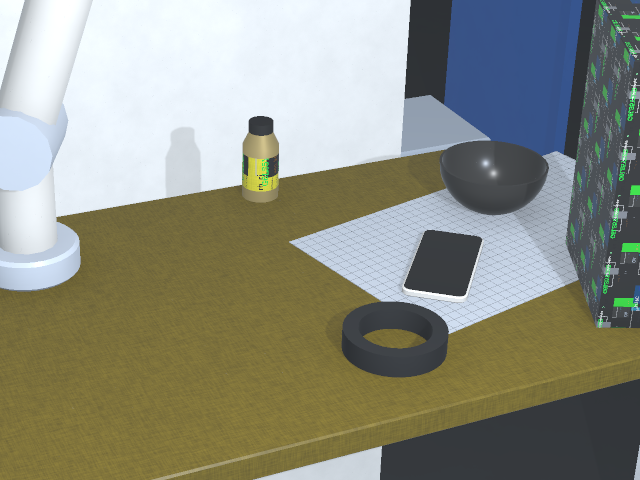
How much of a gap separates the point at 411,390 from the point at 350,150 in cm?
81.2

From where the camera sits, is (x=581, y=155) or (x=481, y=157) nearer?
(x=581, y=155)

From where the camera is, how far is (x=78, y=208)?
6.589 ft

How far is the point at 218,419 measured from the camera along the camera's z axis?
1.352 m

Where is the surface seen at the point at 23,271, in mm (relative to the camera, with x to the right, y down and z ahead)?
(-316, 34, 1533)

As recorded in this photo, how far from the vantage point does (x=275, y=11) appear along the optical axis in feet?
6.581

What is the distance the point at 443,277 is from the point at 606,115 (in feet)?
0.832

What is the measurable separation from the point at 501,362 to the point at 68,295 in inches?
18.38

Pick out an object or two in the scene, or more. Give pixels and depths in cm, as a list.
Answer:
- bottle (260,161): 173.0 cm

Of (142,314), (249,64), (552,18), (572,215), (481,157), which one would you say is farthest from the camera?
(552,18)

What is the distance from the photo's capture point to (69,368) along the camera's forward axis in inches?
55.91

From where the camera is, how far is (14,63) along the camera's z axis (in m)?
1.457

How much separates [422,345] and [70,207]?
0.741 meters

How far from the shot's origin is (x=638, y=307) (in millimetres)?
1509

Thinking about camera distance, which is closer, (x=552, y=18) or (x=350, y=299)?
(x=350, y=299)

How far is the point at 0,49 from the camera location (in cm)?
185.6

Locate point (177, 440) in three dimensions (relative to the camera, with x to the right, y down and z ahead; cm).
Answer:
(-13.1, 18.4, 132.1)

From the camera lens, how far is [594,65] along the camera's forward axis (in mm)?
1550
